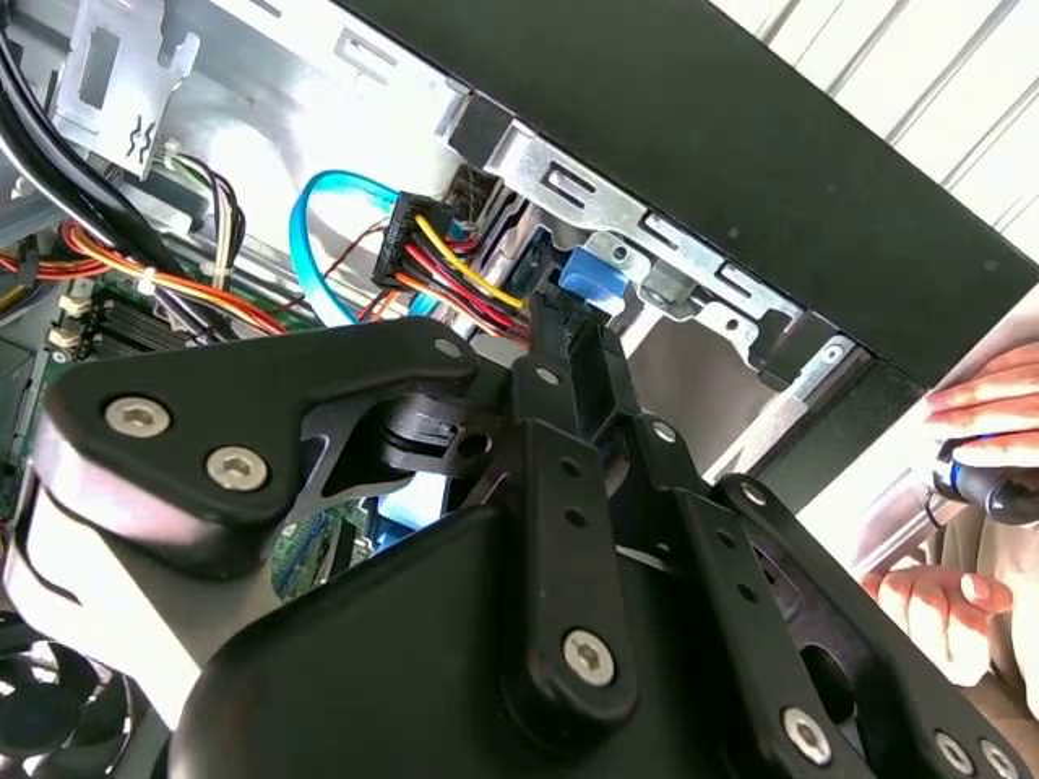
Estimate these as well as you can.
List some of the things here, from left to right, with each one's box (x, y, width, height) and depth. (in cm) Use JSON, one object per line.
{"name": "black cooling fan", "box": [0, 612, 130, 167], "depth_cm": 32.3}
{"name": "green circuit board", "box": [0, 276, 367, 323], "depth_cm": 38.9}
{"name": "green circuit board", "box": [96, 268, 219, 63], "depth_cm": 30.3}
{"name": "black power connector", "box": [372, 192, 81, 97], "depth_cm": 15.8}

